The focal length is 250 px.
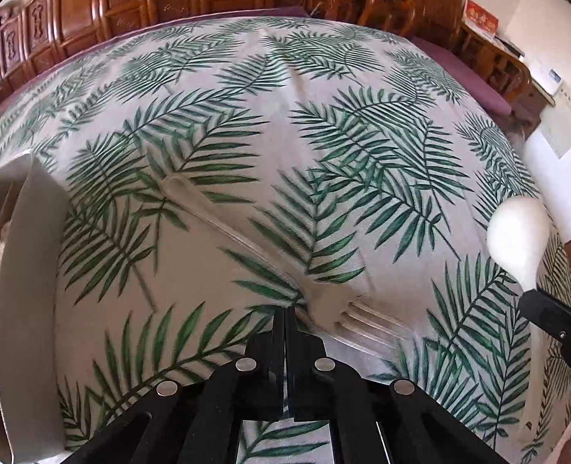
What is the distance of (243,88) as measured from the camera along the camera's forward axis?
21.6 centimetres

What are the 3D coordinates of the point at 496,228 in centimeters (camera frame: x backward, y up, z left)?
(-12.1, 0.6, -13.7)

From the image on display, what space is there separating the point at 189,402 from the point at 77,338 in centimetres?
10.4

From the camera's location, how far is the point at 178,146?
0.17 meters

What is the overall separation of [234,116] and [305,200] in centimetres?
10.1

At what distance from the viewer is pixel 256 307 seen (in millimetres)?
126

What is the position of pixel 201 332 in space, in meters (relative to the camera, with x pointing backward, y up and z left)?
(-0.117, -0.051, 0.043)

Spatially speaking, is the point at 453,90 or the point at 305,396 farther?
the point at 453,90

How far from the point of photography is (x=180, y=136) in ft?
0.58

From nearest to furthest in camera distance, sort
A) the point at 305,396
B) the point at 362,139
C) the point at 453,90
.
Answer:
the point at 305,396 → the point at 362,139 → the point at 453,90

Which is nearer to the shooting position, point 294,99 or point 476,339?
point 476,339

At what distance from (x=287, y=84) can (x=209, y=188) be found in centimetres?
14.7

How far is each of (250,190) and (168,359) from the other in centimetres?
11.1

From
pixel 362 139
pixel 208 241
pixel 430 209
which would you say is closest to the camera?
pixel 208 241

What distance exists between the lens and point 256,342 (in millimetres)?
92

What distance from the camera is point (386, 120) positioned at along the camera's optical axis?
215 mm

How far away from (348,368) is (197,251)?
0.333 feet

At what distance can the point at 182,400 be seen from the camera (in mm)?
58

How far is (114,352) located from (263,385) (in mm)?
96

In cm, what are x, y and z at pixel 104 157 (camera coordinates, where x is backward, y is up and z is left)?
(-16.4, 6.5, 14.9)

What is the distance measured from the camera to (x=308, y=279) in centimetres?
13.6

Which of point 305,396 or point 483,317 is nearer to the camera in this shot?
point 305,396

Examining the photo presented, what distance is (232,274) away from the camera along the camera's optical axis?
0.13 m
